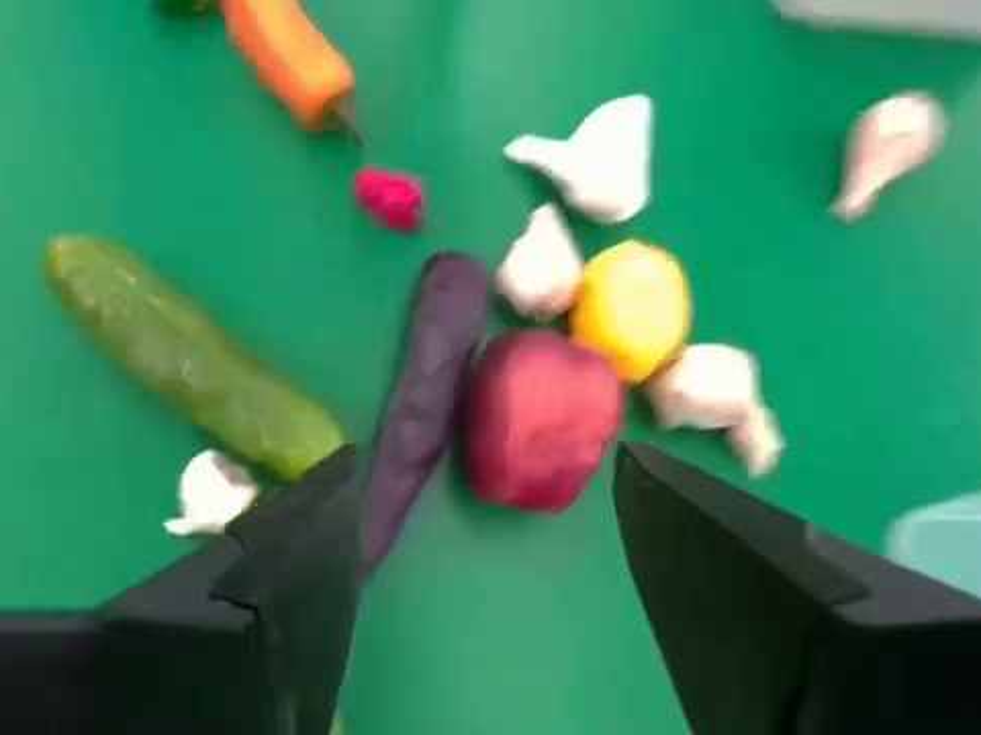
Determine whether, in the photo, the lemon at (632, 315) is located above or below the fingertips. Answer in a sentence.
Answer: In the photo, the lemon at (632, 315) is above the fingertips.
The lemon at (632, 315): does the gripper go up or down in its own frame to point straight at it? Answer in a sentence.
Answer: Move the gripper down.
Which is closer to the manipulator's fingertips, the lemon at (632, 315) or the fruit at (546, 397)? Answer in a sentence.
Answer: That would be the fruit.
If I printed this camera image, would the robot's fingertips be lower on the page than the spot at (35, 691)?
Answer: No.
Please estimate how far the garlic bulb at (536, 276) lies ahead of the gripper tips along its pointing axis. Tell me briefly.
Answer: 21.4cm or so.
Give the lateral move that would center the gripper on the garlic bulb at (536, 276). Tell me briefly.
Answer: About 4.5cm to the right.
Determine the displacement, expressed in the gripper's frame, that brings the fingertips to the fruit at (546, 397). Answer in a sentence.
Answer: You'd move 3.9cm to the right, 4.7cm down and 14.2cm forward.
